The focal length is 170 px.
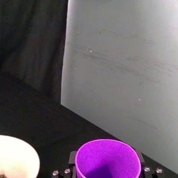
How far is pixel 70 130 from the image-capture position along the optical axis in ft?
1.545

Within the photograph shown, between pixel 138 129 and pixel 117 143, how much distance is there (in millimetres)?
646

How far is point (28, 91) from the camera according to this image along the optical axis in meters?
0.672

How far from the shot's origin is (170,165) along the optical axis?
2.241ft

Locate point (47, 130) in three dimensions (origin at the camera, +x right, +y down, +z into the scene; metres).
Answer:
(-0.108, 0.110, 0.454)

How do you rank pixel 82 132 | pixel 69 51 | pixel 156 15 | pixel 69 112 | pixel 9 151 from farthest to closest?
1. pixel 69 51
2. pixel 156 15
3. pixel 69 112
4. pixel 82 132
5. pixel 9 151

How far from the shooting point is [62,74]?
103.2 cm

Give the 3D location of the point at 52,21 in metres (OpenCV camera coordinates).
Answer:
(-0.189, -0.348, 0.901)

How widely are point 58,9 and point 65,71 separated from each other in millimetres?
331

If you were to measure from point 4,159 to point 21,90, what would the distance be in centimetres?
43.7

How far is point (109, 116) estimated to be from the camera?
2.797 ft

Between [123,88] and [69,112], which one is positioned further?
[123,88]

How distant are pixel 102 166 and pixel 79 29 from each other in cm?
86.0

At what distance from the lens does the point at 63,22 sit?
88.2 centimetres

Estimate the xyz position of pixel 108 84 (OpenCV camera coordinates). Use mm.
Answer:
(96, -21, 835)

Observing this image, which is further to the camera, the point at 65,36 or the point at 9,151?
the point at 65,36

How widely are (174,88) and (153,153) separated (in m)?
0.294

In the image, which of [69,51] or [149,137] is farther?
[69,51]

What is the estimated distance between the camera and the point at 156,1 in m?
0.661

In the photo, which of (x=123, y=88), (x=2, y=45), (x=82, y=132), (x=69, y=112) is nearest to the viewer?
(x=82, y=132)

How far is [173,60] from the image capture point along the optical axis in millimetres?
638

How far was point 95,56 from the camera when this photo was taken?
87.1 cm

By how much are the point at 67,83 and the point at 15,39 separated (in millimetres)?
353
